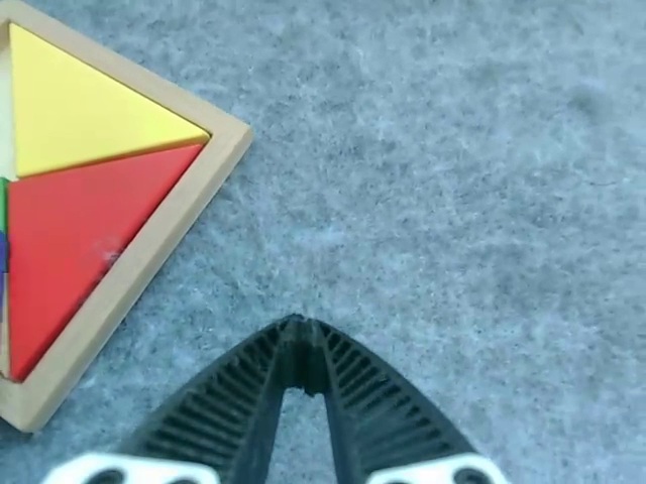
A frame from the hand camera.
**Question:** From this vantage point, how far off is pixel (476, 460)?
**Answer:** It's about 0.078 metres away.

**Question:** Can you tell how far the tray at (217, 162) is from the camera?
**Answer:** About 0.159 metres from the camera.

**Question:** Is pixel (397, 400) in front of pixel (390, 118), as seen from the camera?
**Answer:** Yes.

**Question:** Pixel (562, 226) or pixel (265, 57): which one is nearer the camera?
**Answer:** It looks like pixel (562, 226) is nearer.

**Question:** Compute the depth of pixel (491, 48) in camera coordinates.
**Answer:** It's roughly 0.181 metres from the lens.

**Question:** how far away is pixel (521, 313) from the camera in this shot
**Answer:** About 0.151 metres from the camera.

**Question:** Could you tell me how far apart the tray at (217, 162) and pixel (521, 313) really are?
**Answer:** roughly 0.115 metres

